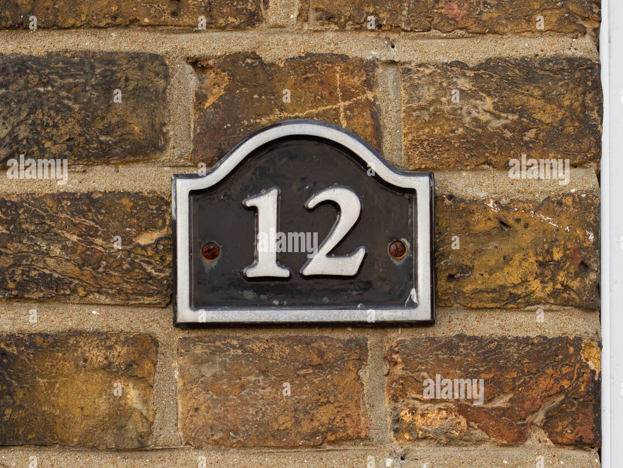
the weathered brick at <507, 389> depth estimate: 49.1cm
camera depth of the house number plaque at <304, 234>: 48.9cm
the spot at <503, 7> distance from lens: 49.7cm
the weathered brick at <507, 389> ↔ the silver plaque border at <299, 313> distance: 12.0cm
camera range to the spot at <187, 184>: 48.6cm
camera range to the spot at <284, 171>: 49.2cm
